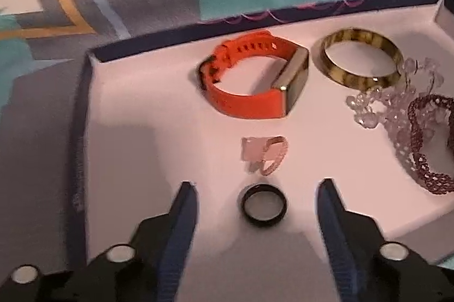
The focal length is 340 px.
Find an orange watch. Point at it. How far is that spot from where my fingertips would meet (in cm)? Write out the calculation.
Where the fingertips would meet: at (254, 191), depth ≈ 13.1 cm
Orange watch: at (275, 103), depth ≈ 18.4 cm
Forward = object depth - fingertip depth = 18.4 - 13.1 = 5.3 cm
Right of the fingertips ≈ 1.1 cm
Down from the fingertips ≈ -3.5 cm
Straight-line distance = √(forward² + right² + down²) = √(5.3² + 1.1² + (-3.5)²) = 6.4 cm
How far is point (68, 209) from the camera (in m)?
0.125
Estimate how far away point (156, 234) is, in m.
0.087
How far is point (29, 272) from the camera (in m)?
0.063
